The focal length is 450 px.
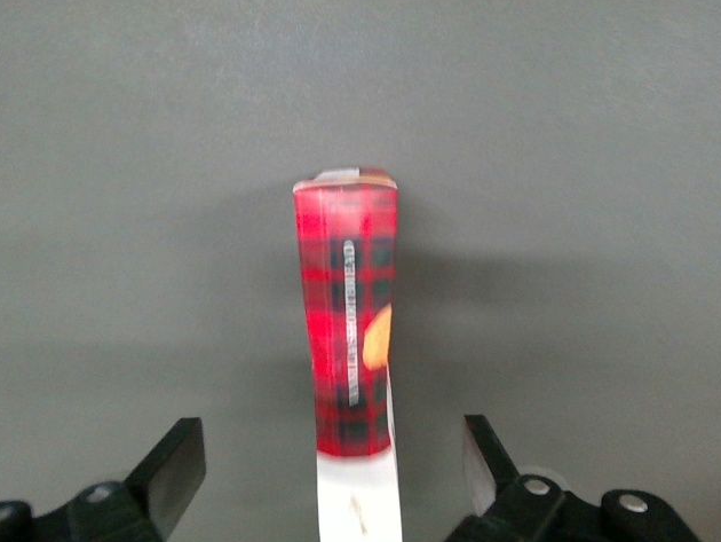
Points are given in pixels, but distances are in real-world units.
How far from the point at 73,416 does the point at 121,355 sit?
60 millimetres

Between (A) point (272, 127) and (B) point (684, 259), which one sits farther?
(B) point (684, 259)

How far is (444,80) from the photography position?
25.6cm

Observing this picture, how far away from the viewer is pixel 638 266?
11.39 inches

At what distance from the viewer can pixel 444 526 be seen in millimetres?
340

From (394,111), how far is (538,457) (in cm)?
26.6

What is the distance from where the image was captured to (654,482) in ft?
1.100

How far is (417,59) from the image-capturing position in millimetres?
253

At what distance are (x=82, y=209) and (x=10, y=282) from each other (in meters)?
0.069

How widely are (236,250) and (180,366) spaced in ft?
0.297

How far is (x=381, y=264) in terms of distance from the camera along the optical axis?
0.185 metres

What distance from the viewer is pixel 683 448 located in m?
0.328

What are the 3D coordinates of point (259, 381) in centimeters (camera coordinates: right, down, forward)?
(-6.9, 7.5, 30.3)

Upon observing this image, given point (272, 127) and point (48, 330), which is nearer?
point (272, 127)

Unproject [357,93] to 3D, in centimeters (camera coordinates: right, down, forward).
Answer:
(-0.2, -10.2, 25.6)

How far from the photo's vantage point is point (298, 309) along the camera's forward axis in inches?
11.43

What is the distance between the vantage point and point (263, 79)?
25.3 cm

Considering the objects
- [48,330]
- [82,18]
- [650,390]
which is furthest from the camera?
[650,390]

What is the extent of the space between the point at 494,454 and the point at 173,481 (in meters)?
0.090

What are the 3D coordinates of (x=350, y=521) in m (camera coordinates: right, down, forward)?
(-0.005, 0.120, 0.210)

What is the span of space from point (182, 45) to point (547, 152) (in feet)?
0.722

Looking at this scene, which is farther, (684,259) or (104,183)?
(684,259)

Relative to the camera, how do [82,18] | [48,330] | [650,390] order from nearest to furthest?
1. [82,18]
2. [48,330]
3. [650,390]
